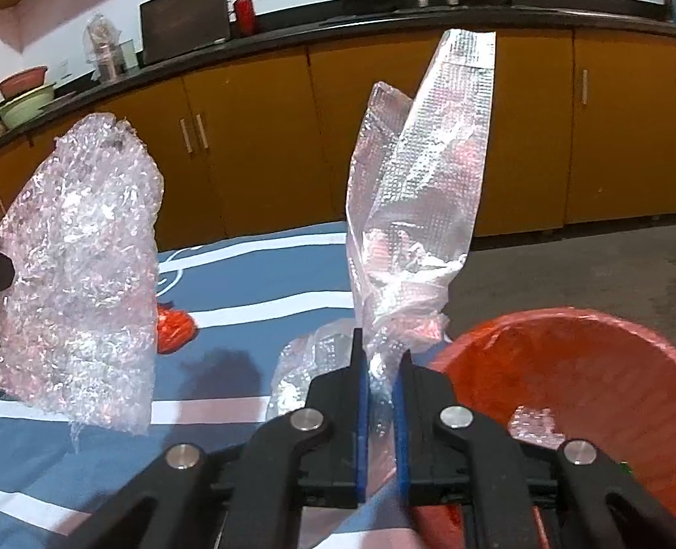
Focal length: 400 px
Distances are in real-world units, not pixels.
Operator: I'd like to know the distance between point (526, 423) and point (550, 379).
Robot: 5.5cm.
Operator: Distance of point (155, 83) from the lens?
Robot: 102.4cm.
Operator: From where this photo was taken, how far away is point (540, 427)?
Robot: 37.9cm.
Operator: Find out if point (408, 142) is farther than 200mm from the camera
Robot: No.
